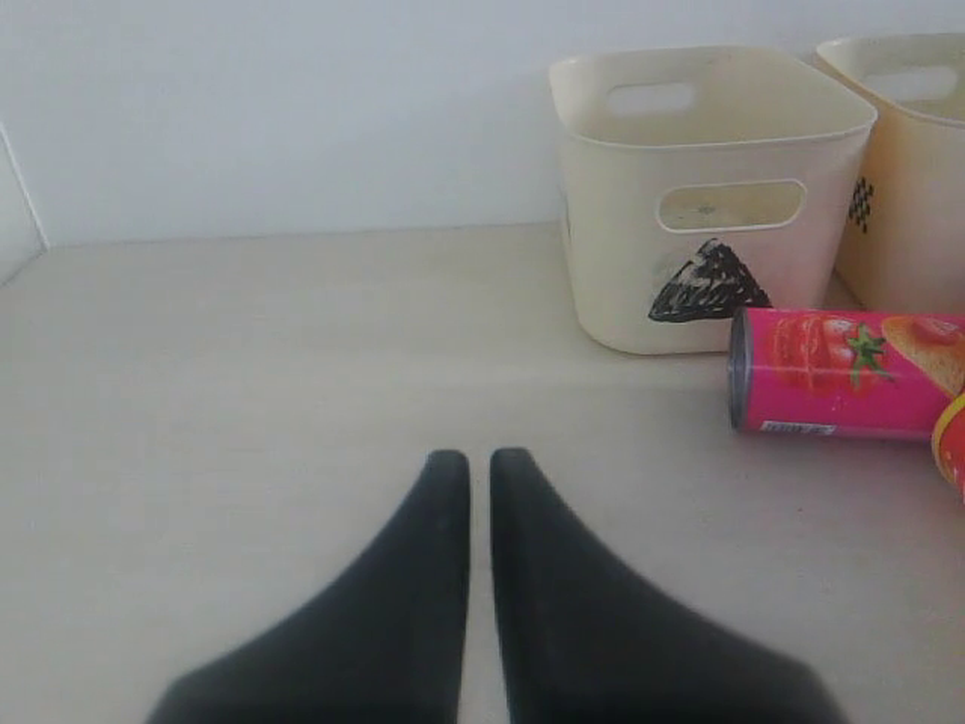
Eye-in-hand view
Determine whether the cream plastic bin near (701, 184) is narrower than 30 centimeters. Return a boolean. true
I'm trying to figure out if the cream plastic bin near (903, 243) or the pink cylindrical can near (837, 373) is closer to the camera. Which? the pink cylindrical can
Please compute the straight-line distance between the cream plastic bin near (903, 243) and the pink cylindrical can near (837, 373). roughly 14.9 centimeters
